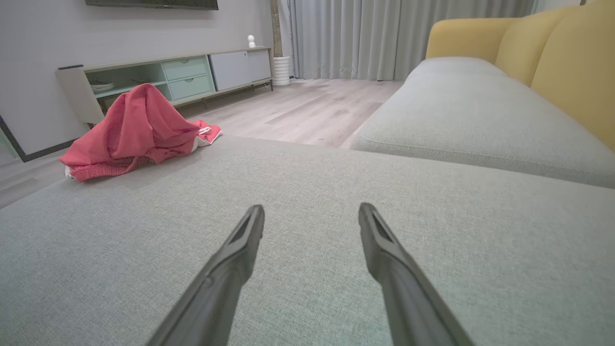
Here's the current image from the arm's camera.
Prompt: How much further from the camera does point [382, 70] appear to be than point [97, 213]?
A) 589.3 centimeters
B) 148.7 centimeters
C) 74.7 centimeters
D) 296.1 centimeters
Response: D)

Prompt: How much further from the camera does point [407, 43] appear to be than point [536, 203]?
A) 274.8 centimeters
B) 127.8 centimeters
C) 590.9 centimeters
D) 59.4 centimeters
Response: A)

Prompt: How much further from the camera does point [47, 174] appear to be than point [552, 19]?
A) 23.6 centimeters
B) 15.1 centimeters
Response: A)

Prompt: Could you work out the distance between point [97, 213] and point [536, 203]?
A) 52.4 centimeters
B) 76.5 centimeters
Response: A)

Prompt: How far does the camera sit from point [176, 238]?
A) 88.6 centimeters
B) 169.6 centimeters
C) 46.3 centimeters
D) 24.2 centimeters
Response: D)

